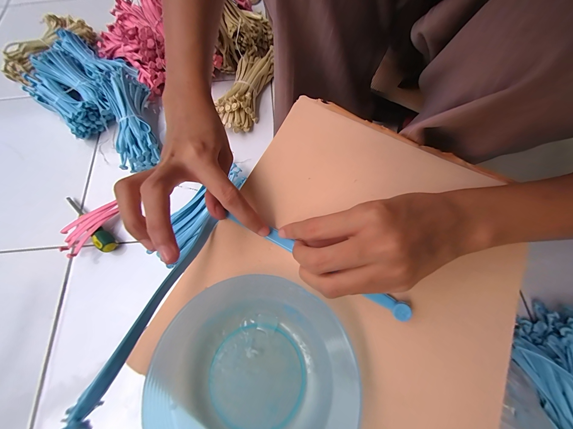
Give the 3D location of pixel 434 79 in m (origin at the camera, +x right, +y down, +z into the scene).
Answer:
(0.133, -0.121, 0.219)

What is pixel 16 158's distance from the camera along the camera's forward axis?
726 mm

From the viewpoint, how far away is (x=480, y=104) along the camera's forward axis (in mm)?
165

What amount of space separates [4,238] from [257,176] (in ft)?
3.306

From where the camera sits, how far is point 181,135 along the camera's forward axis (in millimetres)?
196

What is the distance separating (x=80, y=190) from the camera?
95.3cm

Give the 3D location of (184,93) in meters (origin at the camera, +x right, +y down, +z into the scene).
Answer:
(-0.090, -0.107, 0.217)

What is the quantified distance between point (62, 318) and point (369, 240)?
1.777 feet

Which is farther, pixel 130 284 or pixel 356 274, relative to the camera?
pixel 130 284

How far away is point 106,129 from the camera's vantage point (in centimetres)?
54.1

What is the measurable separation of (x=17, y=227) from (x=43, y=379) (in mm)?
664

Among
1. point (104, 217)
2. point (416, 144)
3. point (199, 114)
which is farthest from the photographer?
point (104, 217)

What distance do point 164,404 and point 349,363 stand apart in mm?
118

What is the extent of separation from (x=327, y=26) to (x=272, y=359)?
11.49 inches

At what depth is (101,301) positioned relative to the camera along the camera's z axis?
47.9cm

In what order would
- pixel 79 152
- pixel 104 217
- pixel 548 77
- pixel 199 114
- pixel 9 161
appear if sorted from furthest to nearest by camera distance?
pixel 79 152 > pixel 9 161 > pixel 104 217 > pixel 199 114 > pixel 548 77

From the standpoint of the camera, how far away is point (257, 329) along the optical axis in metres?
0.183

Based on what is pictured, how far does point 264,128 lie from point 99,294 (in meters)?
0.480

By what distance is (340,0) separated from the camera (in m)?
0.219

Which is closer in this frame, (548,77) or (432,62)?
(548,77)

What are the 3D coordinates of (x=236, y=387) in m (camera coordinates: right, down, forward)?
(-0.034, 0.120, 0.169)

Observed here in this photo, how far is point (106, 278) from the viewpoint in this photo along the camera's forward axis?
0.490 m
